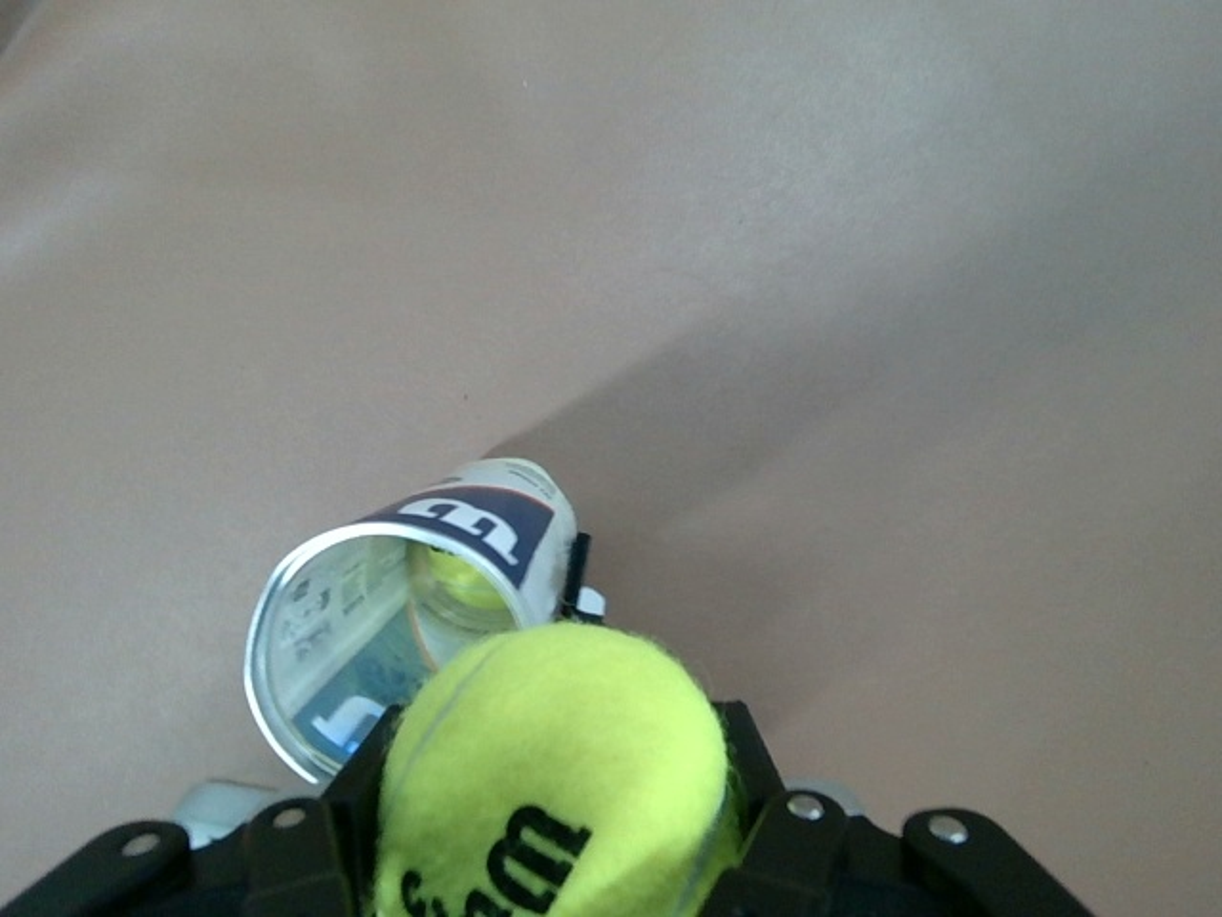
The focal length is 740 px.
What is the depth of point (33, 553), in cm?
39.3
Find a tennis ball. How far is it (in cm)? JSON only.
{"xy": [558, 772], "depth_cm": 11.3}
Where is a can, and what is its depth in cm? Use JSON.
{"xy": [371, 606], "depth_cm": 27.1}
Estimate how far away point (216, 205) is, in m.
0.375
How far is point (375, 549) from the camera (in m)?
0.268
